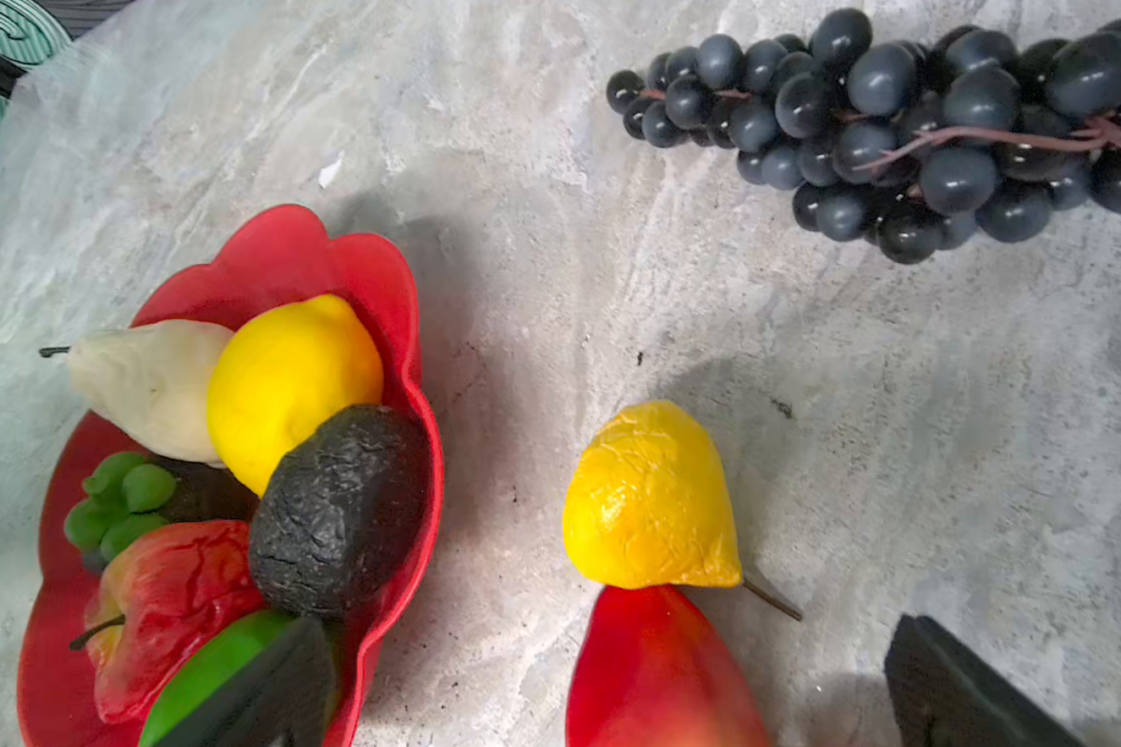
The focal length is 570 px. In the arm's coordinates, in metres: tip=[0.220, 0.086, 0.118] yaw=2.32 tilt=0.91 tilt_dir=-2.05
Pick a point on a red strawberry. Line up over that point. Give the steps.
Red strawberry: at (658, 711)
Where the gripper would land: (735, 603)
Offset right in the picture ≈ -0.013 m
Offset up in the picture ≈ -0.022 m
Picture right, in the arm's axes = (cos(yaw), sin(yaw)) = (cos(2.32), sin(2.32)) = (-0.681, 0.732)
Picture up, in the arm's axes = (-sin(yaw), cos(yaw)) = (-0.732, -0.681)
Move = offset right × picture right + offset up × picture up = -0.013 × (-0.681, 0.732) + (-0.022) × (-0.732, -0.681) = (0.025, 0.005) m
Goal = tip + move = (0.220, 0.086) + (0.025, 0.005) = (0.245, 0.091) m
Distance to move = √(0.025² + 0.005²) = 0.025 m
Lined up before the move (within 0.02 m)? 0.025 ≥ 0.02, so no
